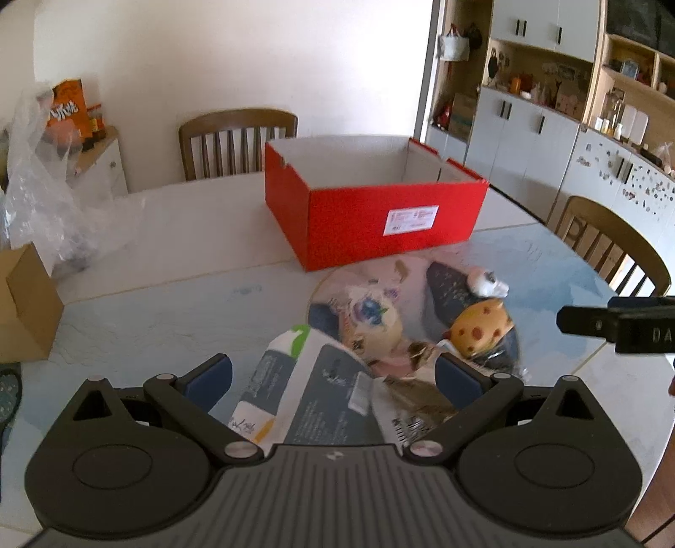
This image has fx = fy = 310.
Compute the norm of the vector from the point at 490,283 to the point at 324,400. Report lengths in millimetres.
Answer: About 269 mm.
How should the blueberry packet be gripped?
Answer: Gently, without crushing it
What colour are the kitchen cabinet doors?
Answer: White
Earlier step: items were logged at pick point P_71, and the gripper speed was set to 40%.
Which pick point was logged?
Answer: P_71
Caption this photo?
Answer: A robot gripper reaches toward packets and small items on a table with an open box.
